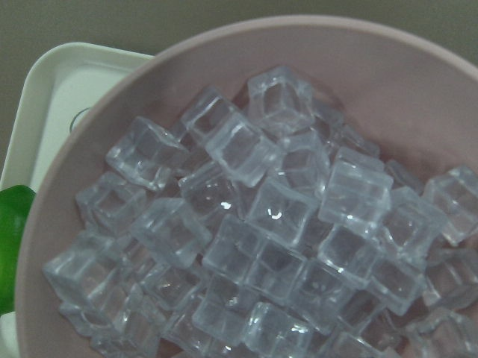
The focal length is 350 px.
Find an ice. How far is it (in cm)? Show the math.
Location: (145, 156)
Endpoints: (128, 179), (166, 130)
Size in pixels = sqrt((166 - 128)^2 + (179 - 130)^2) = 62 px
Actual size: about 2.6 cm
Depth = focal length * actual size / size in pixels = 350 * 2.6 / 62 = 14.7 cm
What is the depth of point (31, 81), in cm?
22.1
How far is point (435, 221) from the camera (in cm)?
14.6
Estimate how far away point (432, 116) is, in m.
0.141
